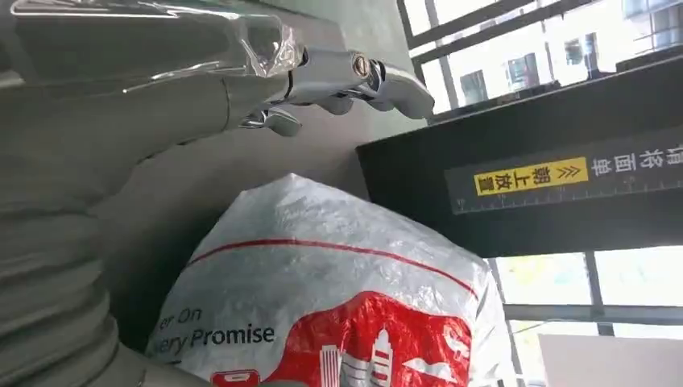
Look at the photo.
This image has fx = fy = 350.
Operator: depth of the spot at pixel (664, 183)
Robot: 27.7 centimeters
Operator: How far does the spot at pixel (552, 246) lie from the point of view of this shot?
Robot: 32.7 centimeters
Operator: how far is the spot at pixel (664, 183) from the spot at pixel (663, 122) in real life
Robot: 5.0 centimeters
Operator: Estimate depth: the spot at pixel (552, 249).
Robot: 32.8 centimeters
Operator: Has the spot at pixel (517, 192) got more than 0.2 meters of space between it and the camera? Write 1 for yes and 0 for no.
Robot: 1
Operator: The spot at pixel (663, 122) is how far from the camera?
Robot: 26.9 centimeters
